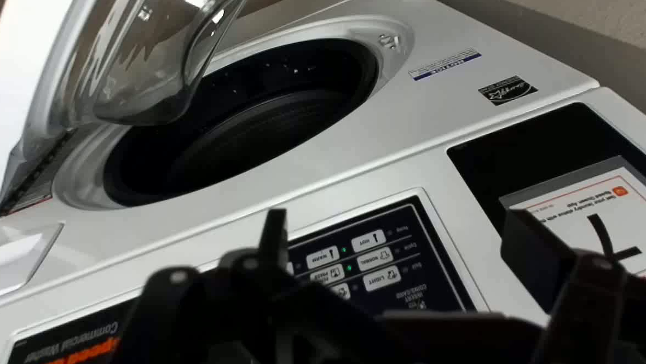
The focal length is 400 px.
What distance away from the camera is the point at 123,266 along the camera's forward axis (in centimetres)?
35.4

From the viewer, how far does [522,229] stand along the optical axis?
0.144 metres

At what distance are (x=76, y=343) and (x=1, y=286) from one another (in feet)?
0.512

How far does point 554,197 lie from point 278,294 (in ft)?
0.791

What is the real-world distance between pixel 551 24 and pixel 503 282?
1.469 ft

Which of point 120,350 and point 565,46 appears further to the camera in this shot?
point 565,46

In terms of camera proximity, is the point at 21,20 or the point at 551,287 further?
the point at 21,20

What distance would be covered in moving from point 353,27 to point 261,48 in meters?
0.190

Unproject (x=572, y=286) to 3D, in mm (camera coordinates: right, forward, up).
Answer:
(60, 98, -25)

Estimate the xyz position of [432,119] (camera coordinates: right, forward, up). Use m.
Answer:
(0.100, 0.367, 0.057)

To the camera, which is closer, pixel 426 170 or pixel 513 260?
pixel 513 260

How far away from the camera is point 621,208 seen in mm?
250

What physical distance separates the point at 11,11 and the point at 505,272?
1.317 ft

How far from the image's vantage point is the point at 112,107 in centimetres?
47.2

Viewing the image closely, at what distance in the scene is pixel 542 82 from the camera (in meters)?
0.351

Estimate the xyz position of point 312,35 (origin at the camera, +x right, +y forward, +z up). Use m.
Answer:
(-0.020, 0.732, 0.267)

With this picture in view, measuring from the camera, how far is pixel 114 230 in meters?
0.404

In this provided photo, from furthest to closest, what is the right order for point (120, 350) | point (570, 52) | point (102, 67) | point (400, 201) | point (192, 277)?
point (570, 52) → point (102, 67) → point (400, 201) → point (192, 277) → point (120, 350)

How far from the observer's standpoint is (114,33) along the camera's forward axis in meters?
0.383

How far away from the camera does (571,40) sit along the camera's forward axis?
51.7cm

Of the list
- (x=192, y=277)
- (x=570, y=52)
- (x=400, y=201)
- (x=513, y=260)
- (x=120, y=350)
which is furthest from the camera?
(x=570, y=52)

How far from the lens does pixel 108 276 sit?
35.1 cm

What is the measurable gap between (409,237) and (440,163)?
0.077 m
